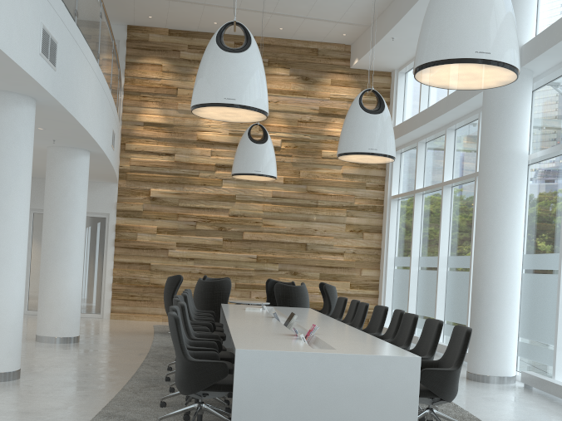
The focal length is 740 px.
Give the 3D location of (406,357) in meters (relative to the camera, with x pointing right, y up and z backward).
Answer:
(1.02, -1.19, -5.85)

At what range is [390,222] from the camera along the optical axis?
16999 millimetres

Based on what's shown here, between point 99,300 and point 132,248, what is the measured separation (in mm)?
1407

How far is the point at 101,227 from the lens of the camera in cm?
1702

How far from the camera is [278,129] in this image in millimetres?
17274

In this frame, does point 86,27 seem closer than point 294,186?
Yes

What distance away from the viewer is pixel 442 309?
543 inches

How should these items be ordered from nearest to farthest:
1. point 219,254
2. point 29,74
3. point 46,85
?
point 29,74, point 46,85, point 219,254

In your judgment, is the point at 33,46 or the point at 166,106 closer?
the point at 33,46

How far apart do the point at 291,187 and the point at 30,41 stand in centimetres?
1038

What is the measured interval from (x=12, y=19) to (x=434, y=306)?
998cm

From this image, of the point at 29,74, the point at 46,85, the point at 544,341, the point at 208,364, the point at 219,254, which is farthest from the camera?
the point at 219,254

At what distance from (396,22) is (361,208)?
4.66 meters

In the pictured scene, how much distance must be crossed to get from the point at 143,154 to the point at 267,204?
303 cm

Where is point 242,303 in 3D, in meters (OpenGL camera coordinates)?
(-0.74, -1.79, -14.11)

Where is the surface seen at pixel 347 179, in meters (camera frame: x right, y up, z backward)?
(1.55, 0.71, -17.32)

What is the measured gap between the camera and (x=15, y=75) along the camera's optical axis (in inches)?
288

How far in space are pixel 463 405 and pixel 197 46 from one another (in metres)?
11.8

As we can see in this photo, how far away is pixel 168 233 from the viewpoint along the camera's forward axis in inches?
669

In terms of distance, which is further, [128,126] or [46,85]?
[128,126]

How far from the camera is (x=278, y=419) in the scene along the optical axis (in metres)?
5.71

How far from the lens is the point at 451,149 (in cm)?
1402

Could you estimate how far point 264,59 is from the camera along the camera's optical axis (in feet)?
57.0
